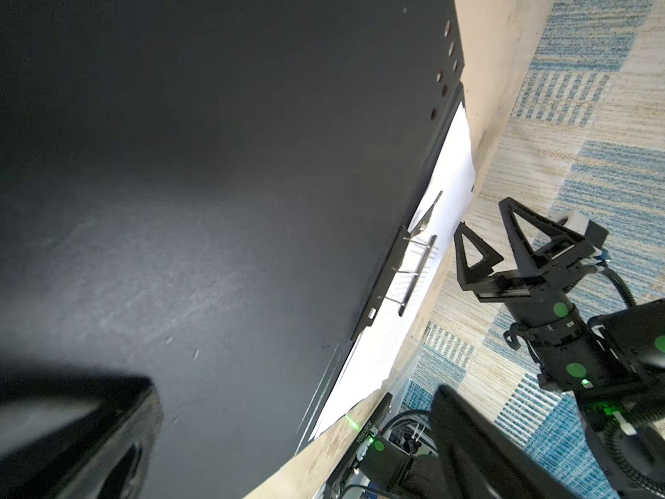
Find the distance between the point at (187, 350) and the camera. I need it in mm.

Around 89 mm

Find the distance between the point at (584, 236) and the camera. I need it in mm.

Around 313 mm

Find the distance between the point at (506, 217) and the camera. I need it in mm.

Around 334 mm

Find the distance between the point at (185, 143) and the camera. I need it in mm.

Around 62 mm

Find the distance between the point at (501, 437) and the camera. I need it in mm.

Around 78 mm

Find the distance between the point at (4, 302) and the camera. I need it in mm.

Around 44 mm

